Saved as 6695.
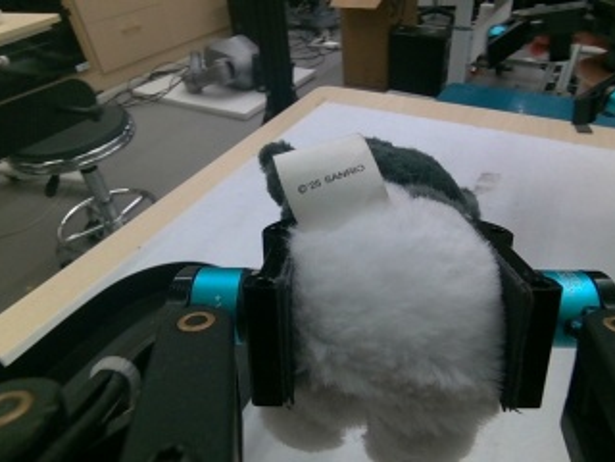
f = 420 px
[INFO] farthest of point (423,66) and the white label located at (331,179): point (423,66)
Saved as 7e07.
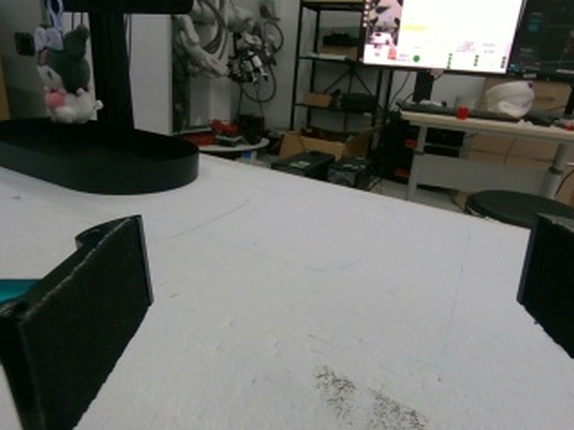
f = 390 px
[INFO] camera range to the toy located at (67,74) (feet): 1.6
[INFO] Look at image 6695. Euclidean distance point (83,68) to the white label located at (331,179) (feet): 9.6
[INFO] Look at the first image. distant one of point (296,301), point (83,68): point (83,68)
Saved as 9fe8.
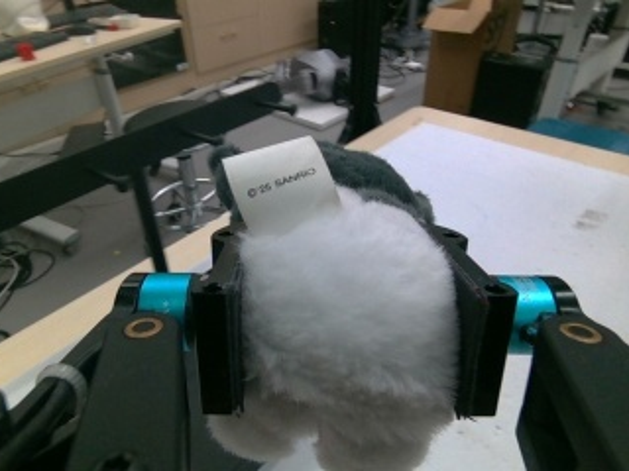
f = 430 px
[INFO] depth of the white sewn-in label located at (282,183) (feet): 0.3
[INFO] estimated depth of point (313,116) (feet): 7.6
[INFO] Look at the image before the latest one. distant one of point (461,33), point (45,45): point (461,33)
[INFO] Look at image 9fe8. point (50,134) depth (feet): 7.4
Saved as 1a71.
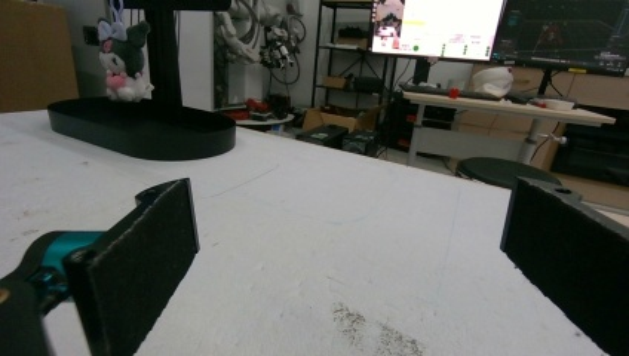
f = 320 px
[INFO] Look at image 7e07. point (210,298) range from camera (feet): 0.8
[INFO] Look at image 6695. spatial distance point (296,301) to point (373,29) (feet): 7.6
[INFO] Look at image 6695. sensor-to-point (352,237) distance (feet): 0.3
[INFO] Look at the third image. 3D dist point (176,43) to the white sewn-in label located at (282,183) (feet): 10.0
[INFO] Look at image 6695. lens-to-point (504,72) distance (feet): 7.8
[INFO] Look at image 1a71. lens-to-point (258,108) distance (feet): 9.7
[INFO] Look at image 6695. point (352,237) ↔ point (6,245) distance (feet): 5.9
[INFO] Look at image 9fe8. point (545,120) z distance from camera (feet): 5.5
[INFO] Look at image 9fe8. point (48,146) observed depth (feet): 7.2
